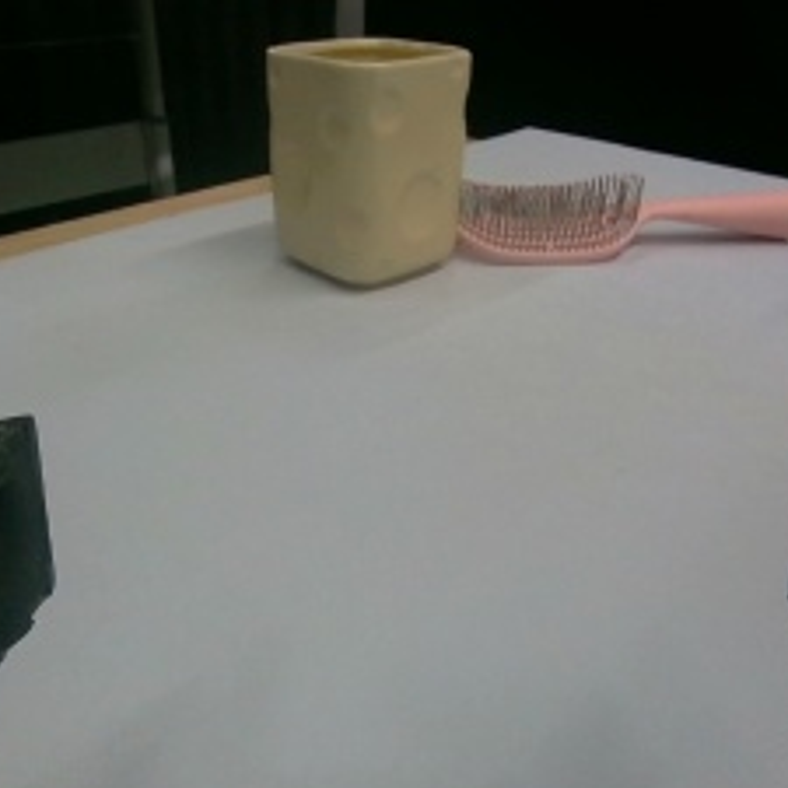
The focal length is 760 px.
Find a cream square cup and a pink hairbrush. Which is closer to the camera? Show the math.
Cream square cup: at (369, 96), depth ≈ 34.2 cm
Pink hairbrush: at (548, 222), depth ≈ 45.1 cm
Depths: 34.2 < 45.1
Answer: cream square cup
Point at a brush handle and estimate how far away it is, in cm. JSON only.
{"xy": [765, 215], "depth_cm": 45.6}
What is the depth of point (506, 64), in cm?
135.7
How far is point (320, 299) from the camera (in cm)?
38.9
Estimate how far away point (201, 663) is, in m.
0.195
